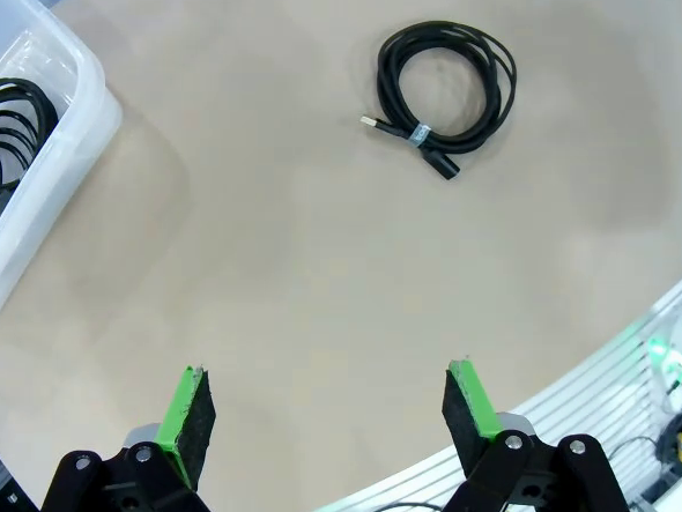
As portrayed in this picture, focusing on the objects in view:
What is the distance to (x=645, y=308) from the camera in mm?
416

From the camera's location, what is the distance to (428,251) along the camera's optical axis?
1.225ft

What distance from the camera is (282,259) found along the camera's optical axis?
0.359m

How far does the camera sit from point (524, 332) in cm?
39.5

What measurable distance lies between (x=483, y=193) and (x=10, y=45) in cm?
49.0

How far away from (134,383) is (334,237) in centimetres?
23.5

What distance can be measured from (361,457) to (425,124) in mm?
327

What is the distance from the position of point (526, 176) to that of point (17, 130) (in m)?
0.493

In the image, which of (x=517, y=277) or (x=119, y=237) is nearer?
(x=119, y=237)

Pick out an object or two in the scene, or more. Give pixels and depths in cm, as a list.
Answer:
- bin [69, 142]: 23.2 cm

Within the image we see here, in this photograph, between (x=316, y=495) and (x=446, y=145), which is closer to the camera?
(x=446, y=145)

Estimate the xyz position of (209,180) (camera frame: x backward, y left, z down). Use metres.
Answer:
(-0.344, 0.112, -0.065)

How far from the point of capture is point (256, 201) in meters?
0.350

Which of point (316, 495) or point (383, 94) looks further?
point (316, 495)

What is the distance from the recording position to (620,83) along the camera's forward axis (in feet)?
1.252

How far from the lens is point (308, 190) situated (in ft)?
1.164

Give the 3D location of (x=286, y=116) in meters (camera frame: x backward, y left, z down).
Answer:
(-0.346, 0.047, -0.121)

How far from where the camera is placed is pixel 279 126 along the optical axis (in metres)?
0.346
